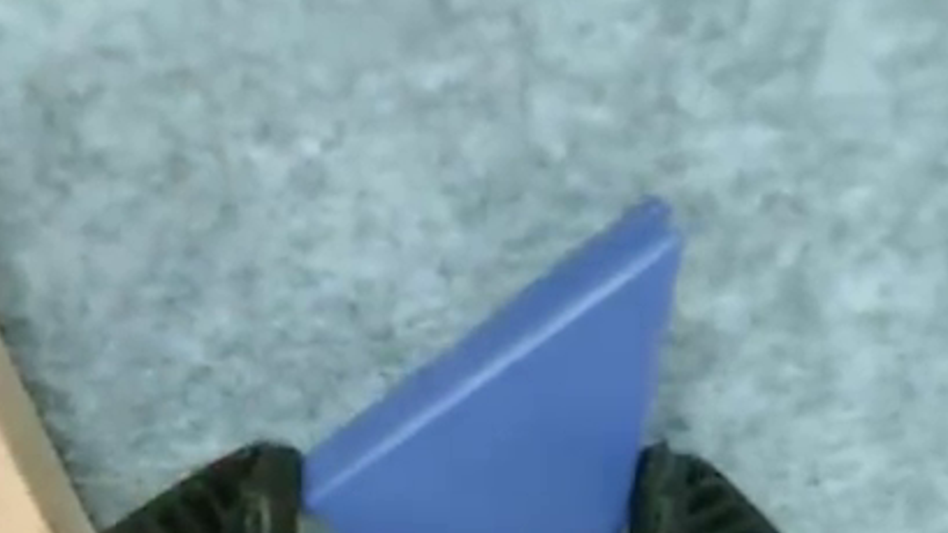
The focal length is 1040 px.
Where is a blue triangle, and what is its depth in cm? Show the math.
Location: (480, 483)
Opposite edges: (383, 399), (636, 460)
Span in the image = sqrt((636 - 383)^2 + (460 - 399)^2) = 260 px
Physical span ≈ 2.7 cm
Distance = focal length * physical span / span in the image = 1040 * 2.7 / 260 = 10.8 cm
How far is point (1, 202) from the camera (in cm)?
9.6
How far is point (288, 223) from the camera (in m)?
0.10
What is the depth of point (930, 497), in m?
0.12
